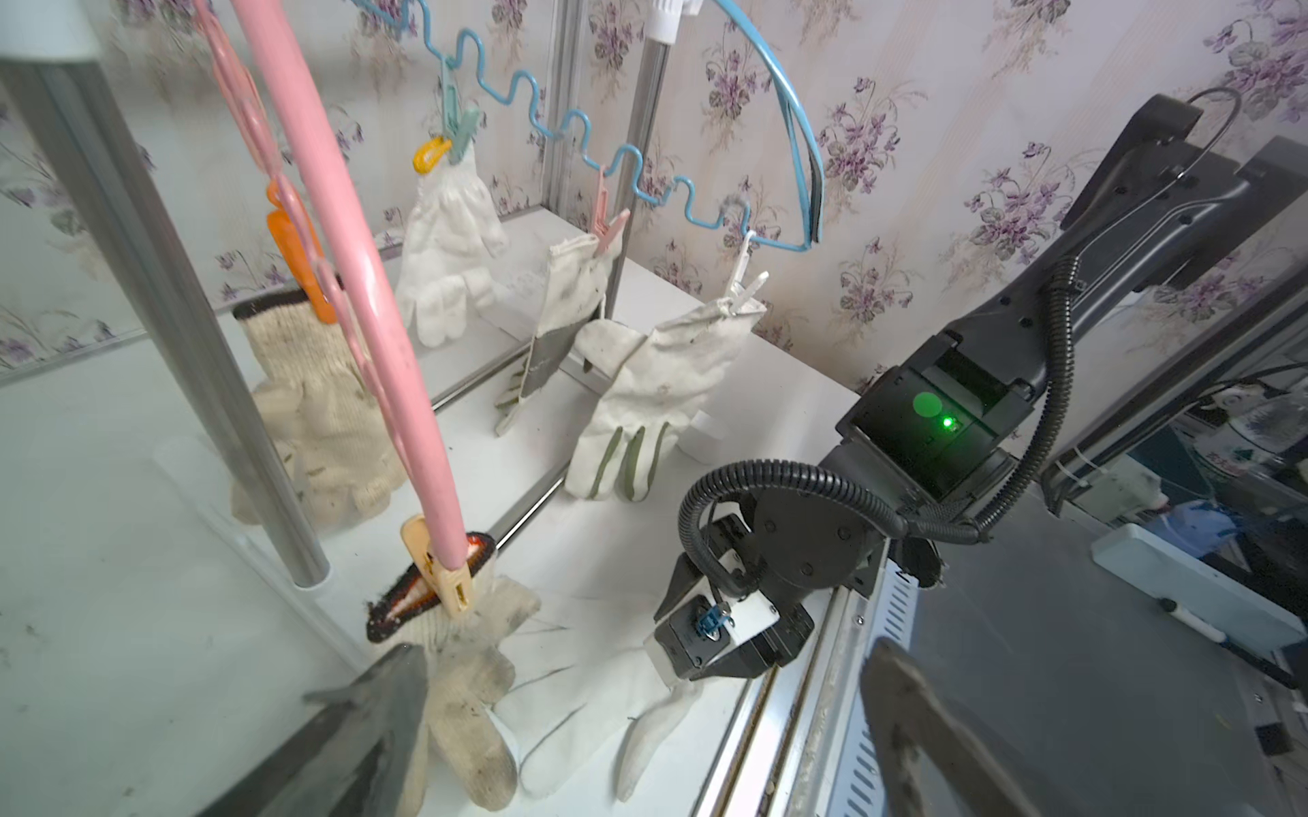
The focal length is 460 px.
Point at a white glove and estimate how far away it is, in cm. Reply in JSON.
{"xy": [456, 236], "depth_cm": 48.7}
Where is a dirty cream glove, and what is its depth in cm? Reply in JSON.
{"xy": [320, 412], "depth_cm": 30.1}
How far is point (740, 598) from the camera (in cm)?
27.7
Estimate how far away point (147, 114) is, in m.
0.468
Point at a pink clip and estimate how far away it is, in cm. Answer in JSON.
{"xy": [606, 231], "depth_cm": 41.9}
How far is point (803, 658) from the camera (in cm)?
44.3
